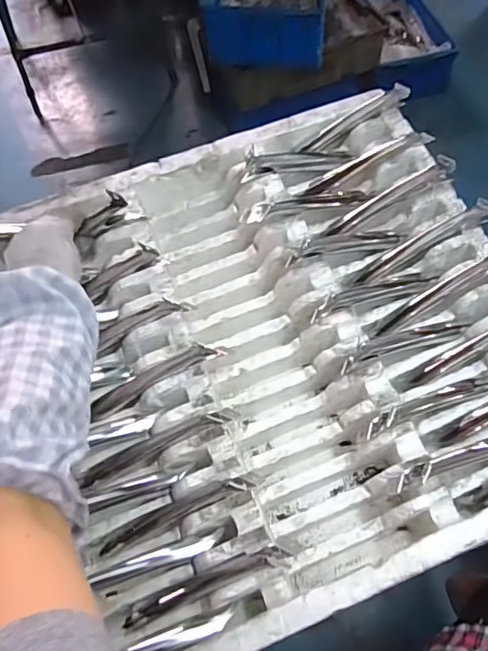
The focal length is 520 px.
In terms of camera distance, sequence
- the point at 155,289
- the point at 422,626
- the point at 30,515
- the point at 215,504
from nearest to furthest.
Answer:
the point at 30,515
the point at 215,504
the point at 155,289
the point at 422,626

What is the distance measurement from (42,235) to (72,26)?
7.367ft

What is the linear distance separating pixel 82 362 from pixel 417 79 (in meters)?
1.86

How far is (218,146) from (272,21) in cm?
108.6

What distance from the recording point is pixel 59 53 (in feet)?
7.34

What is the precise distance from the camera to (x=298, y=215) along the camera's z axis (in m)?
0.61

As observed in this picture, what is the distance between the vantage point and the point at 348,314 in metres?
0.54

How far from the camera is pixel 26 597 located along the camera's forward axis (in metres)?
0.29

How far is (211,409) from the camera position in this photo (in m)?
0.51

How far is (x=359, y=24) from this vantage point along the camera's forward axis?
5.800 ft

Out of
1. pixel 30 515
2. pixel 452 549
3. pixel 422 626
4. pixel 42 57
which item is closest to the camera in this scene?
pixel 30 515

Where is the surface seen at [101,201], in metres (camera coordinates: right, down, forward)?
(-0.164, -0.142, 0.669)

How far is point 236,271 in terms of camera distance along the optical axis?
2.043ft

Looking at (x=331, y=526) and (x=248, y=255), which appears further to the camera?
(x=248, y=255)

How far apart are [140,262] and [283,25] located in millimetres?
1245

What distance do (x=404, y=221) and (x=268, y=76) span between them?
1.26m

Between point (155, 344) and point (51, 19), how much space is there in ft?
7.54

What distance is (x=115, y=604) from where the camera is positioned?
458mm

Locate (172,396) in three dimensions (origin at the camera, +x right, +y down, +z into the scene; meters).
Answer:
(-0.070, 0.075, 0.533)

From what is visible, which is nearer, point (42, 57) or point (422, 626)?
point (422, 626)

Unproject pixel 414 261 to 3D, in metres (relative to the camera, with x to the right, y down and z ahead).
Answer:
(0.198, -0.071, 0.585)

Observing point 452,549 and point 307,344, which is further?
point 307,344

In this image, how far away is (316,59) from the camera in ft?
5.17
